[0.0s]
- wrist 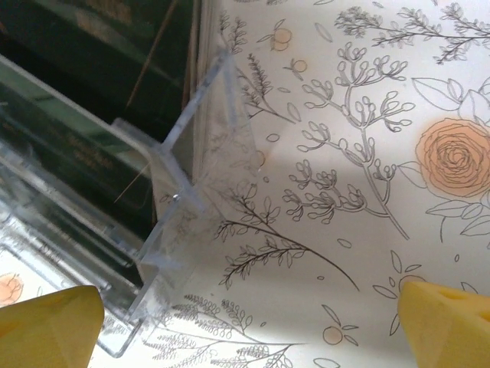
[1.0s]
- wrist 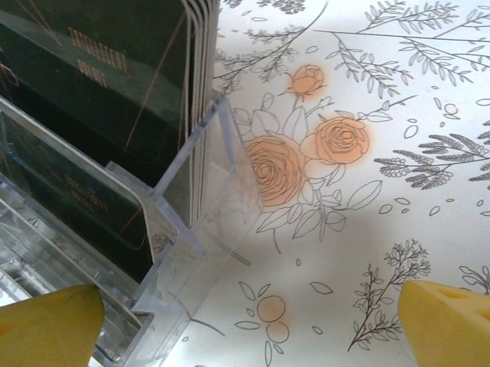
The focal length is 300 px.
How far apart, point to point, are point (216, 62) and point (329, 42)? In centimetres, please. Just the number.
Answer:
7
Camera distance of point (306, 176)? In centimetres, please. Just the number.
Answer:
15
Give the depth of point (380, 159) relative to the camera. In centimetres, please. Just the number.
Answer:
15
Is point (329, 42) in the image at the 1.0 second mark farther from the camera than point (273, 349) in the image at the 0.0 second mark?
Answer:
Yes
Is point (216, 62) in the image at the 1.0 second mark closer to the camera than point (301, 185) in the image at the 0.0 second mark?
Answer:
No
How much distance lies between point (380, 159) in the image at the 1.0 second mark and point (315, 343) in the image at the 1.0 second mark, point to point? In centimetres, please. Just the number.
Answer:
9
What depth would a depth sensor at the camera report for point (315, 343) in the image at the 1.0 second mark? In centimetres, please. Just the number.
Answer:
13
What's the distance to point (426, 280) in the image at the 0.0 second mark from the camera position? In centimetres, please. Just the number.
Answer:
13
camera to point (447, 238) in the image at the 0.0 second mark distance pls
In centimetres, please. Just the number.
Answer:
14
